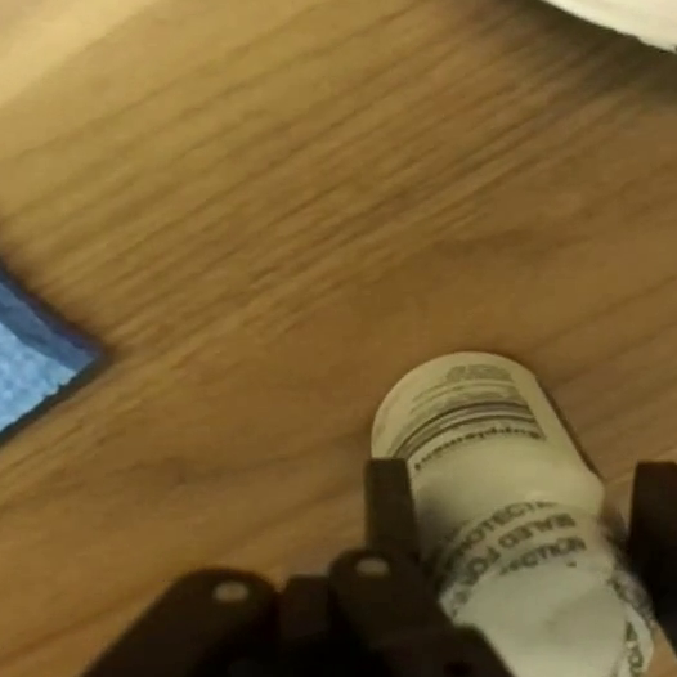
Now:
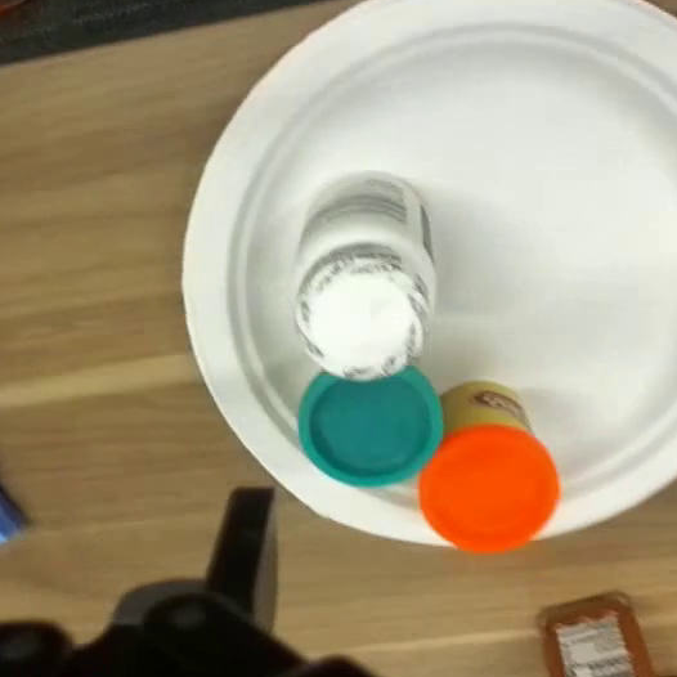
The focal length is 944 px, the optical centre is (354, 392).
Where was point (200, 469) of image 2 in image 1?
[380, 104]
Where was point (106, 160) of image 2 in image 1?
out of view
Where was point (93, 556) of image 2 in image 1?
[246, 384]
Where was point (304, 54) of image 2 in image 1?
out of view
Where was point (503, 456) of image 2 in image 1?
out of view
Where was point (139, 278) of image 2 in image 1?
out of view
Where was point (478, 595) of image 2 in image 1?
out of view
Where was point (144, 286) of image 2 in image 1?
out of view
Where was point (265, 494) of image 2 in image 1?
on the gripper
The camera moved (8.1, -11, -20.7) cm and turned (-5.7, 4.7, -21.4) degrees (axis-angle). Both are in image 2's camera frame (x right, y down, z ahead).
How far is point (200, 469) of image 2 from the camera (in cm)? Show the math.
Same point in image 1: (380, 104)
Lens distortion: small
Without the rotation = (380, 104) rotated by (5.7, -4.7, 21.4) degrees = (428, 17)
Shift in y = 17 - 469 = -452 px
Pixels from centre = 17 - 392 = -375 px
Depth = (focal length * move down - pixels from centre * move ahead) / shift = (944 * (-11) - (-375) * (-20.7)) / (-452) = (-10384 - 7762.5) / (-452) = -18146.5 / (-452) = 40.1 cm
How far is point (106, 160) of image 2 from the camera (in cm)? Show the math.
Same point in image 1: out of view, so can't triangulate
Estimated depth: about 34.3 cm
